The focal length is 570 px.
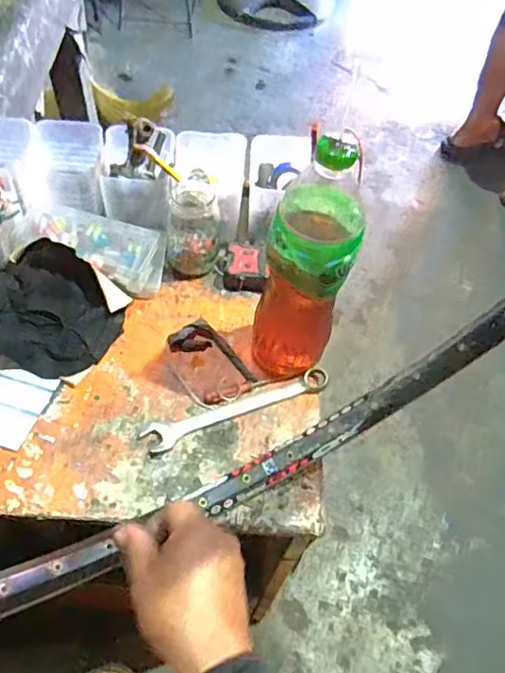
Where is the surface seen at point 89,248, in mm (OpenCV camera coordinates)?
(-192, -102, 653)

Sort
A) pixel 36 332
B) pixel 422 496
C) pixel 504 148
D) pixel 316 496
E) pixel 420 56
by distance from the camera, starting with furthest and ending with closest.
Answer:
pixel 420 56 > pixel 504 148 > pixel 422 496 > pixel 36 332 > pixel 316 496

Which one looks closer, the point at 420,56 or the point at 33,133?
the point at 33,133

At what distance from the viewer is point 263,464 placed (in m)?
0.531

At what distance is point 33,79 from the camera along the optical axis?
90.0 cm

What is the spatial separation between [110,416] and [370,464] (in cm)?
64.4

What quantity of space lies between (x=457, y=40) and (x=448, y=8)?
0.364 metres

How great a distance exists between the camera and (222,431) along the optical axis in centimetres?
57.7

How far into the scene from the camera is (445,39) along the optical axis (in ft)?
6.977

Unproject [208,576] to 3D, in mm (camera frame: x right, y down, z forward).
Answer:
(-32, 172, 403)

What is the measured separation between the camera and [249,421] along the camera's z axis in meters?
0.586

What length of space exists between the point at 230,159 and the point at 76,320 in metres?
0.288

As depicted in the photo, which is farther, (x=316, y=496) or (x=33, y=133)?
(x=33, y=133)

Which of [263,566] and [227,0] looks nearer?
[263,566]

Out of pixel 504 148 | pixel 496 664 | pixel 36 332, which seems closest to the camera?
pixel 36 332

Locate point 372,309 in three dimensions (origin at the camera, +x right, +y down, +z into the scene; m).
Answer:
(0.275, -0.062, 1.326)

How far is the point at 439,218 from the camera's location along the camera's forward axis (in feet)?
4.861

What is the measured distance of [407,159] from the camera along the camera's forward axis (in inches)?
65.02

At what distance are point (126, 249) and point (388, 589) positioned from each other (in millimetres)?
714

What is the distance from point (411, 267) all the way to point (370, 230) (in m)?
0.154

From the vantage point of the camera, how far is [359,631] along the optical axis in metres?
0.918

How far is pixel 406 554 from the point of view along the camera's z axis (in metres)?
0.996

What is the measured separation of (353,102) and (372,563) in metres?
1.367
